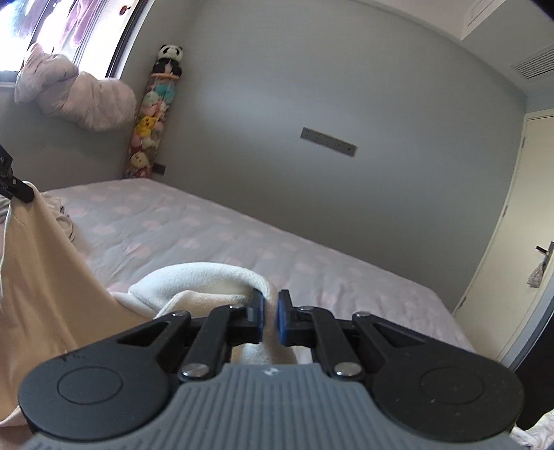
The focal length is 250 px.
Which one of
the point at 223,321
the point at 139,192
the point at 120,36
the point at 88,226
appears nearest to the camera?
the point at 223,321

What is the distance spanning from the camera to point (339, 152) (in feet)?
6.074

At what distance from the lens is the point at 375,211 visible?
188.4 cm

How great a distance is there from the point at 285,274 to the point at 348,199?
127.0 cm

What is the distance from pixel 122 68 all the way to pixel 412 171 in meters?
2.445

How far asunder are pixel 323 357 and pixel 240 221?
3.685 ft

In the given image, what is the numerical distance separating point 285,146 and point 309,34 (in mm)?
1020

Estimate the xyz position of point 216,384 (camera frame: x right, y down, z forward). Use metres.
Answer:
(-0.013, 0.035, 0.051)

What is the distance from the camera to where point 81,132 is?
1.408 meters

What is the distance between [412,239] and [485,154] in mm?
1049

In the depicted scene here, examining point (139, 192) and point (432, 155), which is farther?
point (432, 155)

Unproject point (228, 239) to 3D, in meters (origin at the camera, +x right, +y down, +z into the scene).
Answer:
(-0.157, 0.026, 0.933)

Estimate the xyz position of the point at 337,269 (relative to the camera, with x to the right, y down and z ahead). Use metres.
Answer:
(0.265, 0.148, 1.012)

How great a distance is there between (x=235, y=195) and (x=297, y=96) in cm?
94.6

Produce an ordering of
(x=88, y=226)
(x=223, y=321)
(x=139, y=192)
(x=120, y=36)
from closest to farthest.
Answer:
(x=223, y=321)
(x=88, y=226)
(x=139, y=192)
(x=120, y=36)

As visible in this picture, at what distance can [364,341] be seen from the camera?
0.075 m

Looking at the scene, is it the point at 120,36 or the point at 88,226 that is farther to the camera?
the point at 120,36

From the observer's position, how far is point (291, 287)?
29.78 inches

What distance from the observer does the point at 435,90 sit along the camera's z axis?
1566mm

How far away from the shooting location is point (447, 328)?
2.571 ft

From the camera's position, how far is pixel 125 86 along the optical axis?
61.27 inches

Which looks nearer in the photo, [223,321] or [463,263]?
[223,321]

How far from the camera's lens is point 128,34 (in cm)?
140.5
